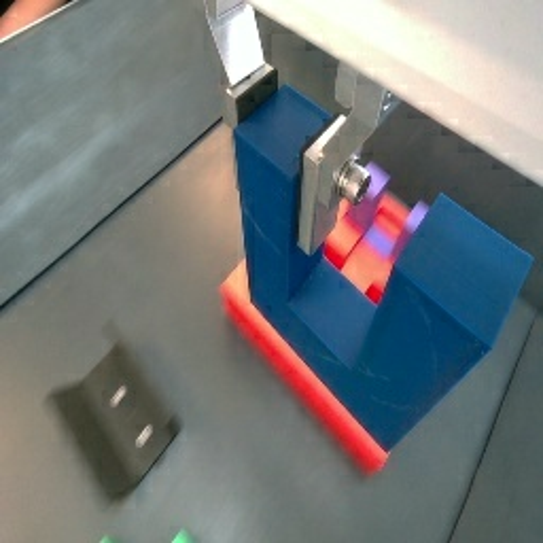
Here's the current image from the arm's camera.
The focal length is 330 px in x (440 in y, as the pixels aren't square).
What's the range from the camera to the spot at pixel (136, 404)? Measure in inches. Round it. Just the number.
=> 15
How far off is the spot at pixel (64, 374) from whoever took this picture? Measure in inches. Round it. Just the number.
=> 16
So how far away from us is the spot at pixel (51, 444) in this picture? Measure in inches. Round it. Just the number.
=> 15
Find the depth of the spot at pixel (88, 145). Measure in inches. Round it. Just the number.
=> 19
